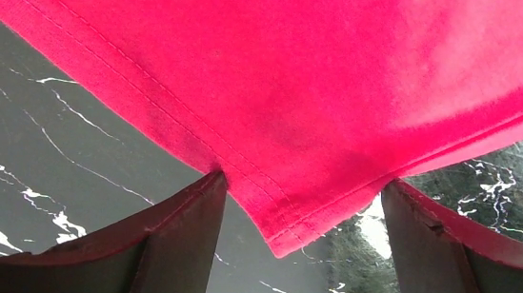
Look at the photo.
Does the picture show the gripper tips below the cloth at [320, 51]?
yes
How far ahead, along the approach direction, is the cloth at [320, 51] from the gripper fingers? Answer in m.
0.011 metres
